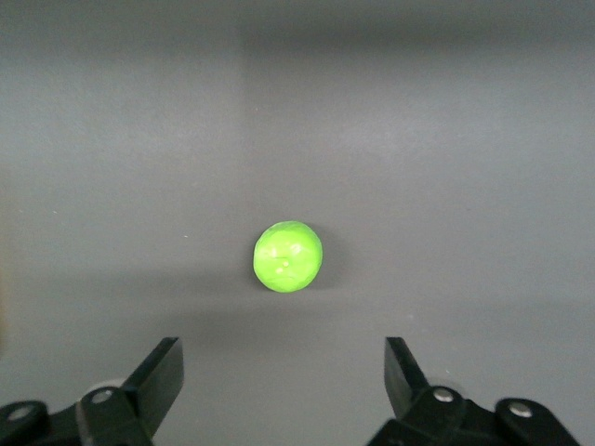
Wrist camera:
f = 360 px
Question: Range to the spot at pixel (439, 45) in centimetres? Format: JSON
Answer: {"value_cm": 40.6}

Question: Report the depth value at the spot at pixel (59, 154). Use centimetres. Format: JSON
Answer: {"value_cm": 43.3}

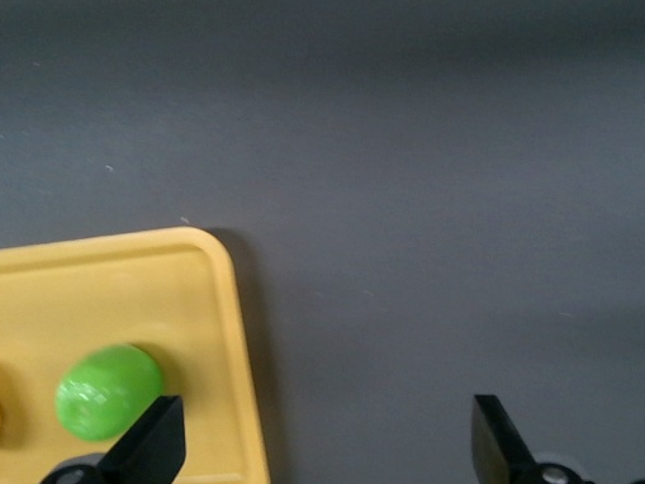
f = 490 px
Question: Range to the spot at pixel (502, 343) in centimetres? Format: JSON
Answer: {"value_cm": 40.9}

Question: Report the depth value at the spot at pixel (407, 51). Use centimetres. Format: JSON
Answer: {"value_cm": 38.9}

